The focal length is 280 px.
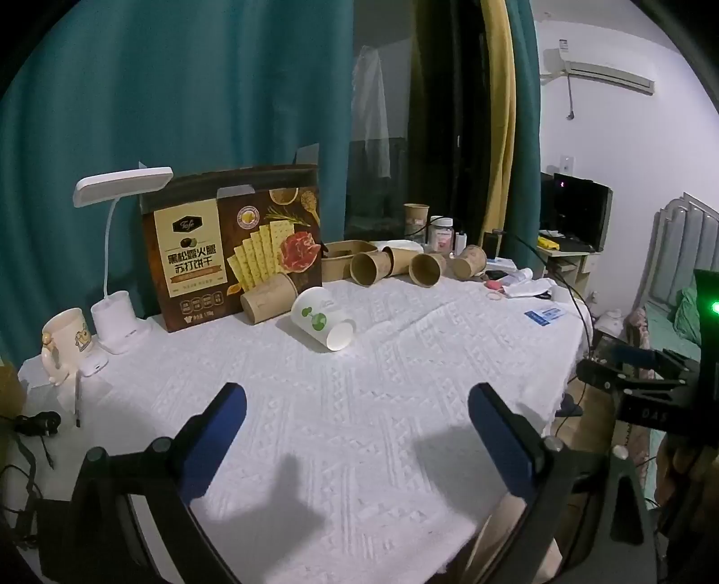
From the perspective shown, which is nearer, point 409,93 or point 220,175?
point 220,175

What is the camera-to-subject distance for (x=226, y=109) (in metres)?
0.404

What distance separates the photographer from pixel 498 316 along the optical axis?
47.9cm

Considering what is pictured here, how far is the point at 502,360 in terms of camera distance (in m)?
0.367

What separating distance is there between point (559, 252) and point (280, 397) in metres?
1.355

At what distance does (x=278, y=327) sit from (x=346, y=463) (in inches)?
10.69

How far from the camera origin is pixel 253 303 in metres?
0.427

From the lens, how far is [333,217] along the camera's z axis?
2.137 ft

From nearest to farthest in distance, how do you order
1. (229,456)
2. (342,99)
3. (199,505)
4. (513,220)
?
(199,505) < (229,456) < (342,99) < (513,220)

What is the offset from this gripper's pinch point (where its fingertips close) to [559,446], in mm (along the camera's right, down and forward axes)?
(61, 8, -72)

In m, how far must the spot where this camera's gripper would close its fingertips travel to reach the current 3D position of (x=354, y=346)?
0.274

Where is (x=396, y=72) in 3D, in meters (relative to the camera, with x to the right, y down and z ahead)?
(0.220, -1.275, 1.089)

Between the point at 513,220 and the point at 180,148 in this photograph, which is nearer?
the point at 180,148

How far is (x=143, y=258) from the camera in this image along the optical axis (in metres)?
0.433

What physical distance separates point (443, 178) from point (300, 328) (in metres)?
1.102

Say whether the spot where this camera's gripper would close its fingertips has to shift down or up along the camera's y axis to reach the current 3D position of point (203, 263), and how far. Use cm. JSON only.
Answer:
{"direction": "up", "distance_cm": 10.7}

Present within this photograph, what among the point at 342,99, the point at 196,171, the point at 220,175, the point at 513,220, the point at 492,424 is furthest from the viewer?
the point at 513,220

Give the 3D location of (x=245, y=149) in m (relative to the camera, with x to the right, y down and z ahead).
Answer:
(-0.241, -0.339, 0.495)

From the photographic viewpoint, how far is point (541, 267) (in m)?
1.109

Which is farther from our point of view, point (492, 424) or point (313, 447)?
point (313, 447)

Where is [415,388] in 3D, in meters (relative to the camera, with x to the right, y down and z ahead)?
(0.074, 0.102, 0.325)

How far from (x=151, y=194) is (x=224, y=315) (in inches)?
10.11

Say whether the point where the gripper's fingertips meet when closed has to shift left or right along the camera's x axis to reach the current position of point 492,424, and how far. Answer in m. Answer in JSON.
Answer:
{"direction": "right", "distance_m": 0.048}

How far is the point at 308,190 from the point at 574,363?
59.0 centimetres

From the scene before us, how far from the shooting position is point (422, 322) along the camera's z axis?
18.18 inches

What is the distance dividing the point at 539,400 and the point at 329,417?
0.881ft

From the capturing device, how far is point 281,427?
0.267 m
